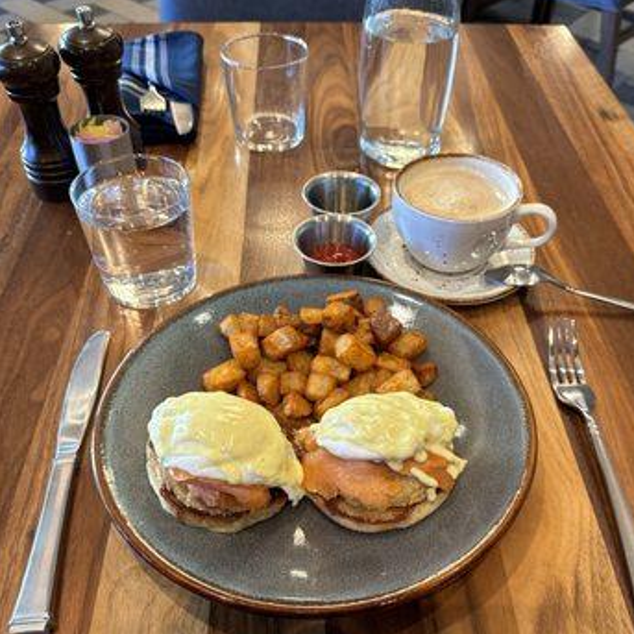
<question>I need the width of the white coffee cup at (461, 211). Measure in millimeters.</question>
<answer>89 millimeters.</answer>
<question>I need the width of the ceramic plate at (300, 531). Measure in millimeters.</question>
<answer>254 millimeters.</answer>
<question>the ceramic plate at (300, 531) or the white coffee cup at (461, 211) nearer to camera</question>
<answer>The ceramic plate.</answer>
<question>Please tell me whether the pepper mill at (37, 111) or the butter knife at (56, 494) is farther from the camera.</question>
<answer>The pepper mill.</answer>
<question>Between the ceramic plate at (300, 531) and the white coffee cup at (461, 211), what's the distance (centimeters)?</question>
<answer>30.2 centimeters.</answer>
